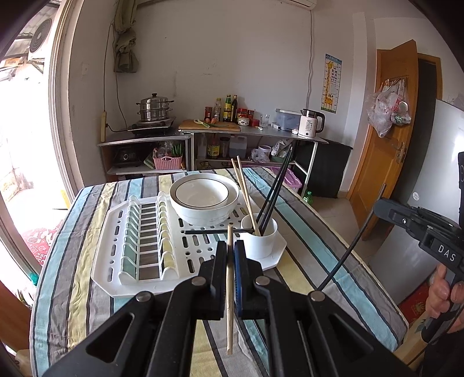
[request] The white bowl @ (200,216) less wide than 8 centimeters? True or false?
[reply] False.
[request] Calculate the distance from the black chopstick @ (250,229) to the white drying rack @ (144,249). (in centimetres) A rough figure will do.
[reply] My estimate is 22 centimeters.
